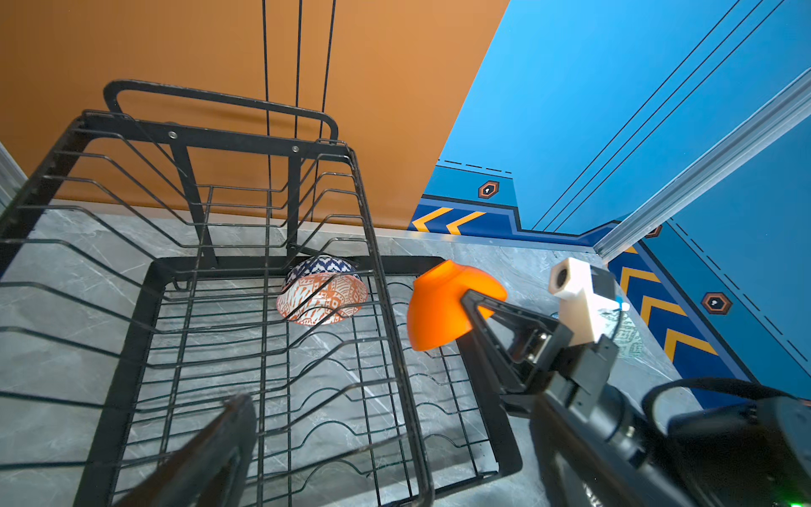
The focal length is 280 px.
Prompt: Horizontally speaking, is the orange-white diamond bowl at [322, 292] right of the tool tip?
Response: No

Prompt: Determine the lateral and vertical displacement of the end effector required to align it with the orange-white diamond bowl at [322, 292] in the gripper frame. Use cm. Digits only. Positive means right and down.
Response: [-8.7, 11.5]

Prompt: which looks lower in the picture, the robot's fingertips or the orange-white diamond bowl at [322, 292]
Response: The robot's fingertips

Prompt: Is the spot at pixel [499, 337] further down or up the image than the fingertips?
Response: Up

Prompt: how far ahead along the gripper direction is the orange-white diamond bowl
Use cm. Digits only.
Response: 23.2

